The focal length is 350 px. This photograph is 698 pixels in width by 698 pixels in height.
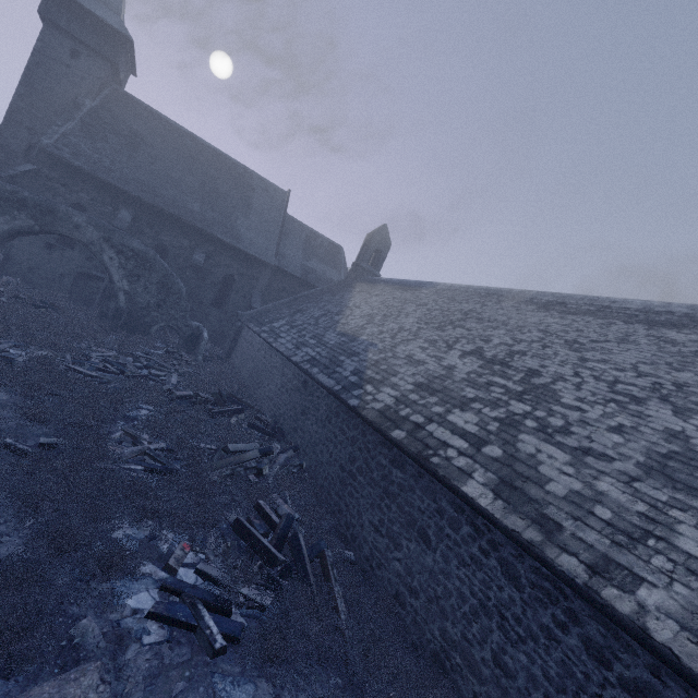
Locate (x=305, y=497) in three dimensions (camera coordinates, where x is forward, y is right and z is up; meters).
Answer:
(9.05, -1.12, -3.86)

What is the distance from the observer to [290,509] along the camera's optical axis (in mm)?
7840

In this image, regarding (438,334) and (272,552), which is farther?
(438,334)

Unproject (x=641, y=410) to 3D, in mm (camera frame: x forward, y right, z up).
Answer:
(6609, 5546, -1167)

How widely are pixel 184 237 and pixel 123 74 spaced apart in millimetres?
11390

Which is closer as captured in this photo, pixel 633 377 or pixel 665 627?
pixel 665 627

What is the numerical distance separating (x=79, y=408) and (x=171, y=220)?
1667 cm

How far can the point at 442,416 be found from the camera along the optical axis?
7.84 m

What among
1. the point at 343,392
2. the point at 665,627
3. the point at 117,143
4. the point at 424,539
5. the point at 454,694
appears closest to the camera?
the point at 665,627

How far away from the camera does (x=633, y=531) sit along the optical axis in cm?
457

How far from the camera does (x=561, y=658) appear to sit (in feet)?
13.9

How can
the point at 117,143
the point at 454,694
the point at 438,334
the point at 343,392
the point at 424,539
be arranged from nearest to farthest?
the point at 454,694 → the point at 424,539 → the point at 343,392 → the point at 438,334 → the point at 117,143

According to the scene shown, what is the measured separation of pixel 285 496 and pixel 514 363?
6726 millimetres

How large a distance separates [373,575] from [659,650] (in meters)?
4.61

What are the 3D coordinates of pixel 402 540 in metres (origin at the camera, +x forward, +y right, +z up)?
(6.69, 1.03, -3.67)

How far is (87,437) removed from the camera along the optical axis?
713cm

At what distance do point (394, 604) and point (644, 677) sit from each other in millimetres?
3739

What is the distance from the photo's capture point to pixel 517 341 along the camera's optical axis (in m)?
10.4

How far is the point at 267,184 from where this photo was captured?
89.1 ft

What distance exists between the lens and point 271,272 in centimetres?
2484

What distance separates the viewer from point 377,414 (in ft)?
28.0

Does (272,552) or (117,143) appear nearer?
(272,552)

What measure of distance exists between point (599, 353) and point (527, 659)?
704 centimetres
